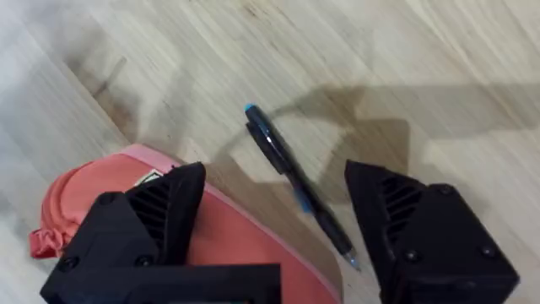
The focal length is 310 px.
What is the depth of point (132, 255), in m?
0.14
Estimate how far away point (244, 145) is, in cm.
24.1
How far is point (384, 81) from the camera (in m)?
0.22
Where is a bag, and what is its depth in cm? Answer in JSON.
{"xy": [84, 194], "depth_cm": 20.1}
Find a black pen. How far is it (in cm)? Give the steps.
Pixel: (295, 181)
Edge pixels: (245, 106), (358, 269)
Span in pixels = sqrt((358 - 245)^2 + (269 - 106)^2) = 198 px
Real span: about 14.9 cm
Distance from the camera = focal length * real span / span in pixels = 310 * 14.9 / 198 = 23.3 cm
